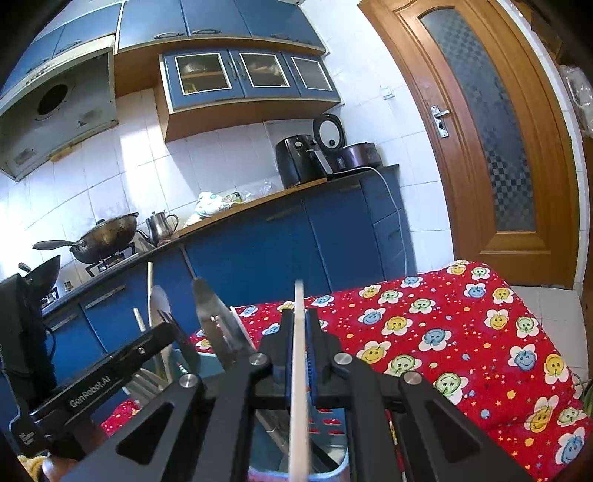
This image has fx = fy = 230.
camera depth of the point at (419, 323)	0.25 m
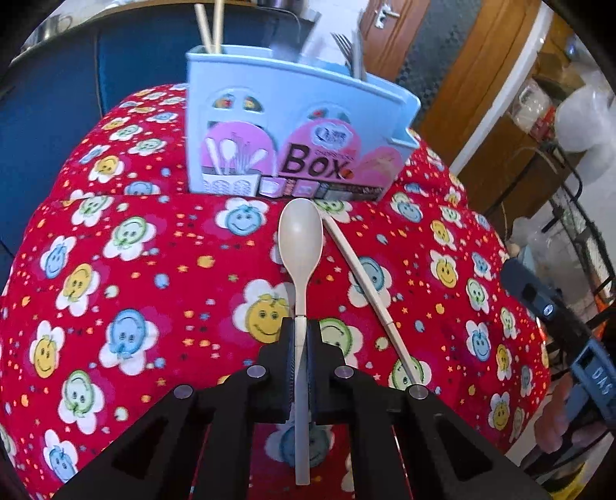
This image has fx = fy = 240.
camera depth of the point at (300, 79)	0.11 m
